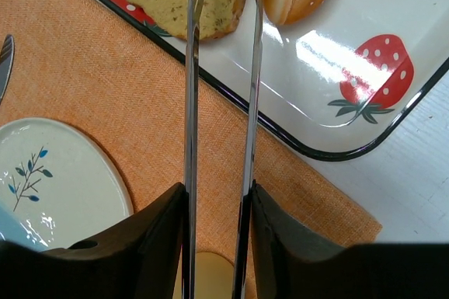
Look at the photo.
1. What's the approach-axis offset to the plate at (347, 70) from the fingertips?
0.101 meters ahead.
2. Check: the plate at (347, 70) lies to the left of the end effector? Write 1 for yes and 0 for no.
0
